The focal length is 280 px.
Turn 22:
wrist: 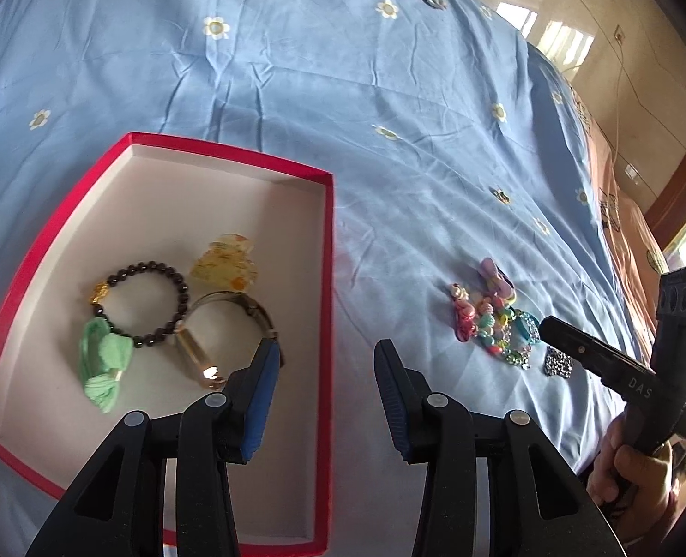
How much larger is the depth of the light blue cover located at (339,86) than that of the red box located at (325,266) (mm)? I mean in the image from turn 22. About 204 mm.
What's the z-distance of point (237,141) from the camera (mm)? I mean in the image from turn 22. It's roughly 300 mm from the lens.
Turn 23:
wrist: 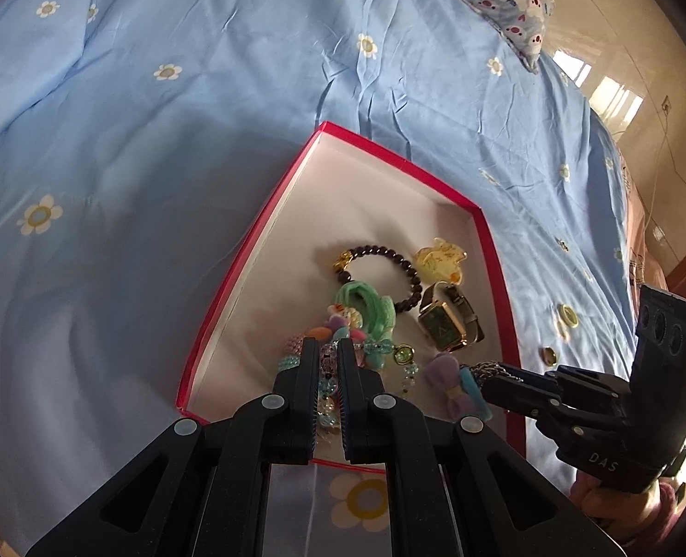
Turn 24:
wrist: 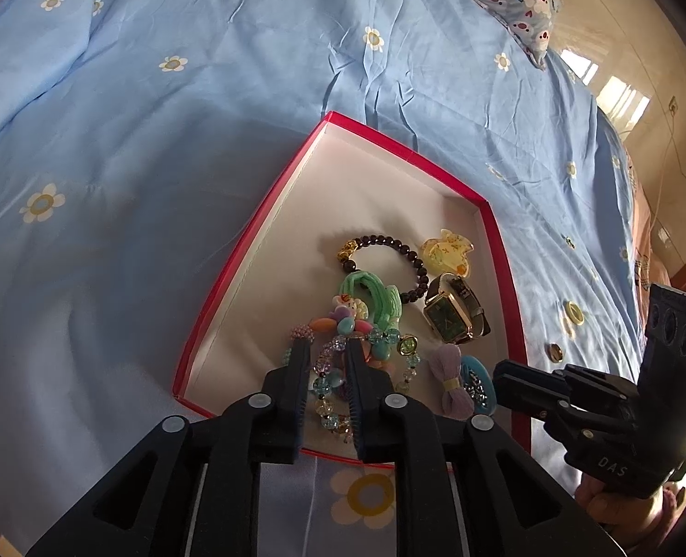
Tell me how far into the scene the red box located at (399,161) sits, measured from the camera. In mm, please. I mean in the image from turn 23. Roughly 289 mm.
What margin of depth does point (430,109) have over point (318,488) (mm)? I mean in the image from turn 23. It's 334 mm deeper.
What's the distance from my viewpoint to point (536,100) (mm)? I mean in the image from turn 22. Close to 533 mm.
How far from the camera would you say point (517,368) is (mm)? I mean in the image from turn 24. It's about 137 mm away.
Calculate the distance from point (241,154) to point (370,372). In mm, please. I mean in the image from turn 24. My estimate is 222 mm.
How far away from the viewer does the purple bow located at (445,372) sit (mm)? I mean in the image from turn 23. The purple bow located at (445,372) sits about 157 mm away.
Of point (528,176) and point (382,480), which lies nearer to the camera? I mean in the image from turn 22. It's point (382,480).
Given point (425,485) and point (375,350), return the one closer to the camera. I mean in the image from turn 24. It looks like point (425,485) is nearer.
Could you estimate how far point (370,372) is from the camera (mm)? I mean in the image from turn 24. Point (370,372) sits about 95 mm away.
